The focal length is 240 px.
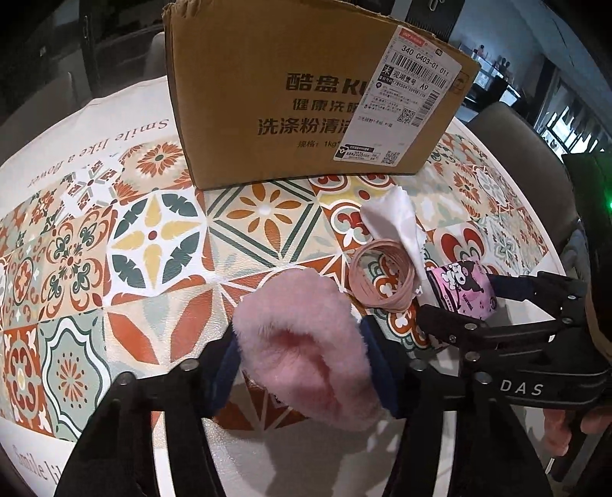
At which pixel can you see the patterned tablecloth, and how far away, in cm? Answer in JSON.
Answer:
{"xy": [153, 244], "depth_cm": 14.8}

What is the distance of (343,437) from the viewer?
4.35 inches

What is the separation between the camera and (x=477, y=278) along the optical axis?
147mm

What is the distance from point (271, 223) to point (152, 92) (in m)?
0.38

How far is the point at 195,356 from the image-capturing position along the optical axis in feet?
0.40

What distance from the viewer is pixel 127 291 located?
0.13 meters

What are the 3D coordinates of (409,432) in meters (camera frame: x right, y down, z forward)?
(0.029, 0.047, 0.047)

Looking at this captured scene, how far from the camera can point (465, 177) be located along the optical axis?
0.878ft

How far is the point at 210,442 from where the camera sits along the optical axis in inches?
3.84

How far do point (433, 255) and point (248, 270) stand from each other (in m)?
0.15

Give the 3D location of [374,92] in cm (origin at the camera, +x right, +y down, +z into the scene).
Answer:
(5.0, -11.7, 12.8)

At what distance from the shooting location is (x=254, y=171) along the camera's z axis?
0.17 m

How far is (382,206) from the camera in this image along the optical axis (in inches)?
5.79

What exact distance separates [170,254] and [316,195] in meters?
0.12

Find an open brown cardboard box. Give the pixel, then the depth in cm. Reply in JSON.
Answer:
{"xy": [286, 95], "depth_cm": 11.9}

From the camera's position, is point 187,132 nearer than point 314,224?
Yes

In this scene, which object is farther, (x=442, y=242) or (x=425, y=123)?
(x=442, y=242)

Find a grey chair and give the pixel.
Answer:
(509, 126)

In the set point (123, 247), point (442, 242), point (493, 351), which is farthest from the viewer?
point (442, 242)

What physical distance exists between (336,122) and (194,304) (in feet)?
0.52
